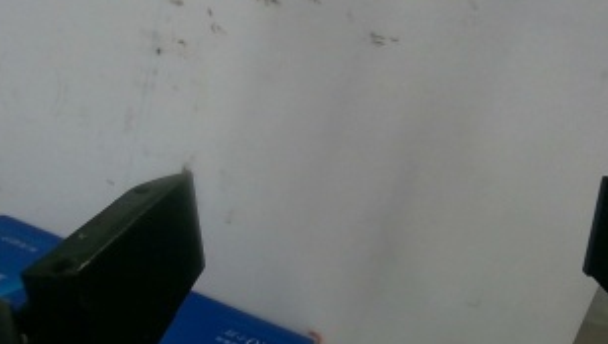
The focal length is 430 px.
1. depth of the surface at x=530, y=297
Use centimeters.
23.5 cm
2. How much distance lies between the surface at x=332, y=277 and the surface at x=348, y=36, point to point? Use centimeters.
14.5 cm
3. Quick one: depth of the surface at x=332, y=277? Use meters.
0.266 m
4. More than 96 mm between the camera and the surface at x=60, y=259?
No
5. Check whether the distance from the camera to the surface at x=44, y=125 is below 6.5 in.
No
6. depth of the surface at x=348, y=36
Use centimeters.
24.5 cm
